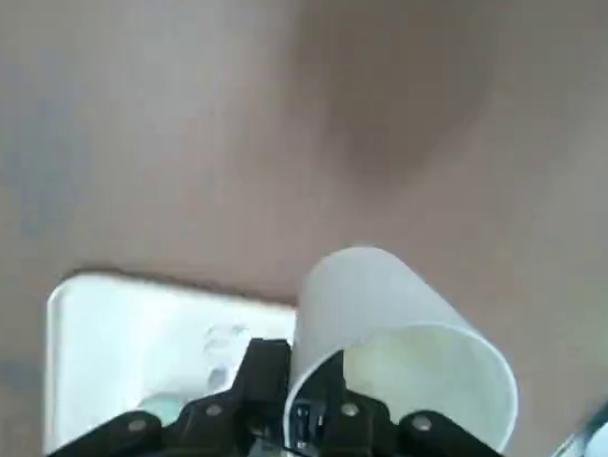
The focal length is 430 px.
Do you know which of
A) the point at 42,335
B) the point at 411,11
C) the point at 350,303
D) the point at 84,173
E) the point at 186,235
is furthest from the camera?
the point at 42,335

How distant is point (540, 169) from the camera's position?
30.8cm

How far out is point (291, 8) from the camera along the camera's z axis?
244 millimetres

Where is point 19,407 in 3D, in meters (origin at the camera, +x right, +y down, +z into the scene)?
(-0.264, 0.166, 0.404)

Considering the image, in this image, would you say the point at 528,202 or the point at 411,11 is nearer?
the point at 411,11

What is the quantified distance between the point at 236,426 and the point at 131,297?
0.27 metres

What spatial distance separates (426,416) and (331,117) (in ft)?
0.71

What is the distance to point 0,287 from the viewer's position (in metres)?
0.33

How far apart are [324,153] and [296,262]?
93 millimetres

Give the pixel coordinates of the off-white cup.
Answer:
[391, 345]

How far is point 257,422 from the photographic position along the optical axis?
0.11 m

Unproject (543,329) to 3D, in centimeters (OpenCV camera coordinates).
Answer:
(23.2, 9.8, 39.9)

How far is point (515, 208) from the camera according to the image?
325 mm

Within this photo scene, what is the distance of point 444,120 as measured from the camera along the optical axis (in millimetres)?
284

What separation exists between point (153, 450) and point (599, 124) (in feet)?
1.11

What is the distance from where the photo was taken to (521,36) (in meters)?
0.26

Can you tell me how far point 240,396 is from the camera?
0.11m

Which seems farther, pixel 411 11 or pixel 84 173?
pixel 84 173
